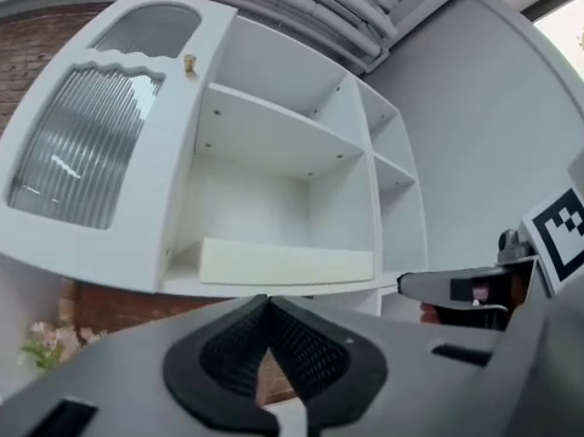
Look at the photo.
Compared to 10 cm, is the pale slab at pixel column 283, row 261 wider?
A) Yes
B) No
B)
